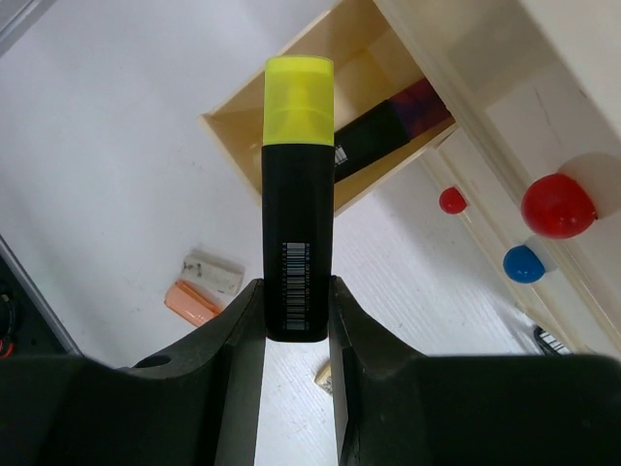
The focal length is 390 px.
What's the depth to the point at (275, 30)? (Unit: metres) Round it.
0.32 m.
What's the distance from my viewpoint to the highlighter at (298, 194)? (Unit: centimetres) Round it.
14 cm.
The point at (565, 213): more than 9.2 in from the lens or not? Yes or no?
No.
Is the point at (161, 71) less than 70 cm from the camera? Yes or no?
Yes.
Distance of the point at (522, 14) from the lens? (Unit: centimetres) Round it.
7 cm.
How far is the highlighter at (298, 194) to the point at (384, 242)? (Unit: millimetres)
193 mm.
